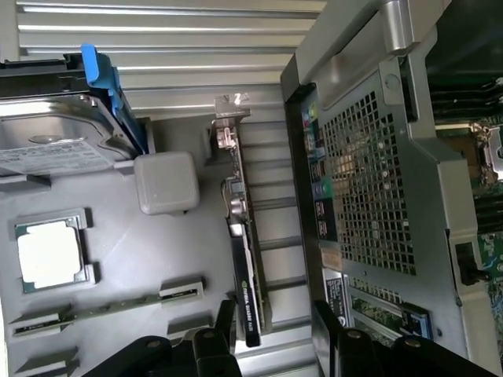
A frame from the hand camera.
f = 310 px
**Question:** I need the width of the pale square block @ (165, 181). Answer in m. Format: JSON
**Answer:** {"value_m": 0.028}

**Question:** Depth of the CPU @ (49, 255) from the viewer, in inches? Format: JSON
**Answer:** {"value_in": 9.8}

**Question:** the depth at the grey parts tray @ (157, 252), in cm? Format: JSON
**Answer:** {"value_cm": 27.6}

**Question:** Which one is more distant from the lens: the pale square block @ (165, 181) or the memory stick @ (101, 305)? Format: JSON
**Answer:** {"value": "memory stick"}

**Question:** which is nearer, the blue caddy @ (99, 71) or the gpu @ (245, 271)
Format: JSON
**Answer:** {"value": "blue caddy"}

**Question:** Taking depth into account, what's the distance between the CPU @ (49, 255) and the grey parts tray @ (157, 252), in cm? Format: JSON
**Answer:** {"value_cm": 8.4}

